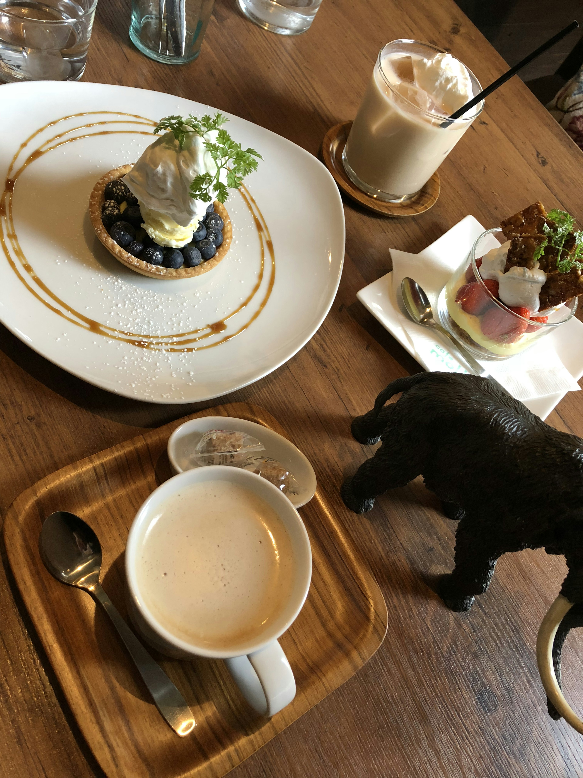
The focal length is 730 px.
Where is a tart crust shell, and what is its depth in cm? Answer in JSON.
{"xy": [134, 260], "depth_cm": 40.3}
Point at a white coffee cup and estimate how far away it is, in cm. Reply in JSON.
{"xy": [258, 649], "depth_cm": 29.0}
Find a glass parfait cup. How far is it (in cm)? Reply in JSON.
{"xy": [491, 311], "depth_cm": 42.8}
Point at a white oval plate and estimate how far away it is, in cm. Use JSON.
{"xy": [258, 432], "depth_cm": 37.9}
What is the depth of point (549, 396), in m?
0.453
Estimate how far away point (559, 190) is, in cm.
59.6
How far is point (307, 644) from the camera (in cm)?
34.7
